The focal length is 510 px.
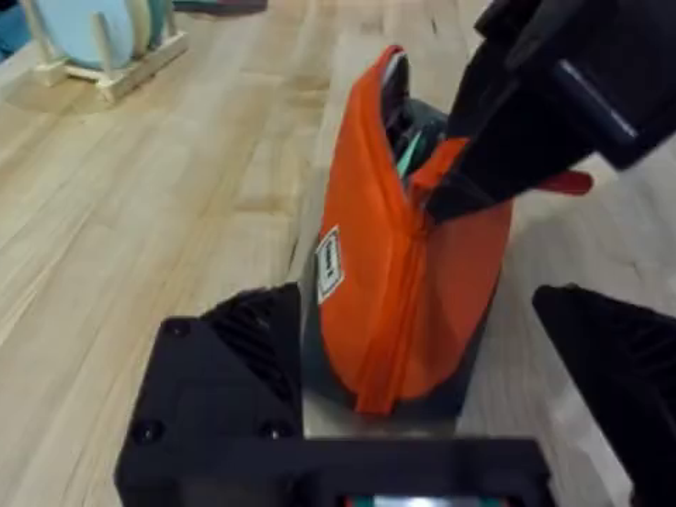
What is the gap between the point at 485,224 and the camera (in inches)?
10.06

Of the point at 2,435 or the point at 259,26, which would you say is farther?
the point at 259,26

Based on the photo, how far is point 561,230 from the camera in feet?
1.151

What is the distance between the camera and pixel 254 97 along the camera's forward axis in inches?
17.94

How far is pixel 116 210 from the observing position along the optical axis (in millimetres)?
332

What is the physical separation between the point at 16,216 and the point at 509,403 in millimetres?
315

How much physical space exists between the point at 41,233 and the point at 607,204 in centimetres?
38.2

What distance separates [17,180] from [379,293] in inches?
11.47

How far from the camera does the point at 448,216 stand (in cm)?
16.5

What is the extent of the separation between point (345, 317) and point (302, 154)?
0.680ft

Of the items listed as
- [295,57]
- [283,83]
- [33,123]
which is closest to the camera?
[33,123]

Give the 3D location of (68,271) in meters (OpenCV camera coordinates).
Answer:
(-0.158, 0.010, 0.291)

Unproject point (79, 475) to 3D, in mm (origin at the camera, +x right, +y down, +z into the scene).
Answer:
(-110, 94, 210)

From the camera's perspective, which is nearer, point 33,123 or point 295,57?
point 33,123

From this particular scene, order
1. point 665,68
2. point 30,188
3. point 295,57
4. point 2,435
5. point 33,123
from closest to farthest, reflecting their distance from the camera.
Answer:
1. point 665,68
2. point 2,435
3. point 30,188
4. point 33,123
5. point 295,57

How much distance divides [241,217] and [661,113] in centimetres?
26.0

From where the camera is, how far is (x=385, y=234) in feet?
0.687

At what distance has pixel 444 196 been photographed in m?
0.160

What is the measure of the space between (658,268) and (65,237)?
369 millimetres

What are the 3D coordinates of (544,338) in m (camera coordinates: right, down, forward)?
(0.110, 0.046, 0.283)

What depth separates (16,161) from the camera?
0.363 metres

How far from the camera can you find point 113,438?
222 millimetres

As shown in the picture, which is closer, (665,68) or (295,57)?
(665,68)
